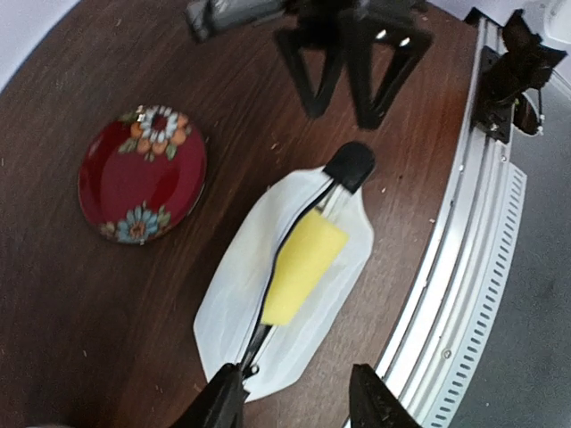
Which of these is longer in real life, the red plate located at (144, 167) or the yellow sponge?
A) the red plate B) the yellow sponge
A
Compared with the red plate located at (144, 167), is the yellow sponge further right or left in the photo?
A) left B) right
B
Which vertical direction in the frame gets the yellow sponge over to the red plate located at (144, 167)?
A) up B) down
A
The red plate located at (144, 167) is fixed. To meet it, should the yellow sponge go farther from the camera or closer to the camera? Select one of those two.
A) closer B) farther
B
